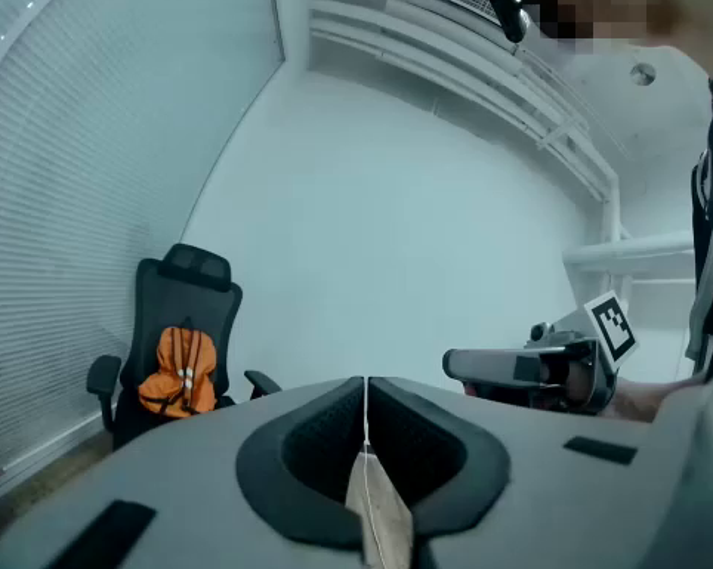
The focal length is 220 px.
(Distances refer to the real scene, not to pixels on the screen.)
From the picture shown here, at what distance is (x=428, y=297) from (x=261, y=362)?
1098 mm

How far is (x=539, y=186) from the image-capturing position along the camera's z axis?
173.1 centimetres

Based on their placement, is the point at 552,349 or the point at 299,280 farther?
the point at 299,280

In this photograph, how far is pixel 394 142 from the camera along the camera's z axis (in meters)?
1.455

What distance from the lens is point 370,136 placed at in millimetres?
1423

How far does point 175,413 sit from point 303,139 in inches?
64.70

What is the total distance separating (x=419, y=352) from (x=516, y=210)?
4.931 feet

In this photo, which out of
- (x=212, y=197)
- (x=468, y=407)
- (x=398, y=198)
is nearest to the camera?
(x=468, y=407)

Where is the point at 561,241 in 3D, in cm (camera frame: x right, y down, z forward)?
(207.6, -40.3, 174.3)

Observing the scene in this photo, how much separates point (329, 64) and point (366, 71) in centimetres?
33.3

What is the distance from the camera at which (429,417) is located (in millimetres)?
70

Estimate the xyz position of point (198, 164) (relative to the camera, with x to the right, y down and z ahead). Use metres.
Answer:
(-0.844, -0.621, 0.951)

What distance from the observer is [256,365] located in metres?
1.180

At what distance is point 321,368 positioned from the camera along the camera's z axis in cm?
126.4

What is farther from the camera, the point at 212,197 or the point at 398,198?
the point at 398,198

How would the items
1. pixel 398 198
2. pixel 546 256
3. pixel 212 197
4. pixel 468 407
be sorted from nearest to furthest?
pixel 468 407
pixel 212 197
pixel 398 198
pixel 546 256

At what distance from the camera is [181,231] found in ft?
3.393

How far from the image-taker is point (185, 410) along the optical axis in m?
0.666

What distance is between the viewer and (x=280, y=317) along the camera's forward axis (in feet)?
4.030

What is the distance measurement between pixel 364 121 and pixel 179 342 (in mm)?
1777

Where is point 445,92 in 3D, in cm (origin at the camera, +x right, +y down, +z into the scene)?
(83.2, -179.4, 156.8)

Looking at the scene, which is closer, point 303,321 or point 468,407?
point 468,407

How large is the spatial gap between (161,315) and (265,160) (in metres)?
1.072
